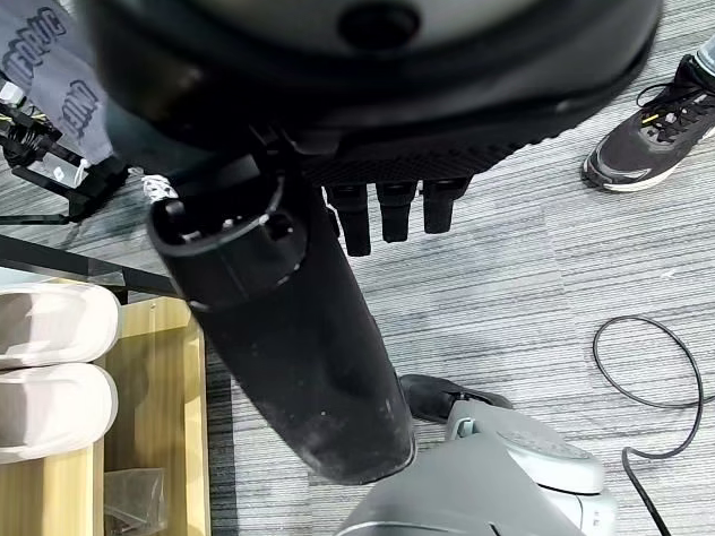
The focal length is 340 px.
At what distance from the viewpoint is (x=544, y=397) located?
50.7cm

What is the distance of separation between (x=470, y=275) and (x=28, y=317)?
59.1cm

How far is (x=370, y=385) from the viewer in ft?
0.27

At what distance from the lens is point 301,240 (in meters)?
0.06

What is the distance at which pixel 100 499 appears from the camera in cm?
36.8

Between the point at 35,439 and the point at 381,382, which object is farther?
the point at 35,439

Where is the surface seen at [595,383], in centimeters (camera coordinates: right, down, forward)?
(34.7, 16.9, 49.2)

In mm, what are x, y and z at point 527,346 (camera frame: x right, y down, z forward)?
(265, 122, 528)

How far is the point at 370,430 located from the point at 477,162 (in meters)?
0.07

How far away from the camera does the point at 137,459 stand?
578 millimetres

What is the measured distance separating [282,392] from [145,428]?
2.222 feet

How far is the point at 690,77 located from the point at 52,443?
85.2 centimetres

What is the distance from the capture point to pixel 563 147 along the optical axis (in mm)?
577

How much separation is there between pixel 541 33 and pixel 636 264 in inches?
24.07

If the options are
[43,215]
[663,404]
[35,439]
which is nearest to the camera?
[35,439]

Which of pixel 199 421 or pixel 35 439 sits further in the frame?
pixel 199 421

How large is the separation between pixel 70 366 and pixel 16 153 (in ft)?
2.04

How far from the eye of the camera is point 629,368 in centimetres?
48.5

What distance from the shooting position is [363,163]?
6.3cm

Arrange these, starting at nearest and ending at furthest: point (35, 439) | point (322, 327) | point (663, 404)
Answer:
point (322, 327) → point (35, 439) → point (663, 404)

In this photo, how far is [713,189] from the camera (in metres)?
0.50

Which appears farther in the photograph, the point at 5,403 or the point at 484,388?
the point at 484,388

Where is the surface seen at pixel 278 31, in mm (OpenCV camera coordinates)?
(-9, -28, 41)
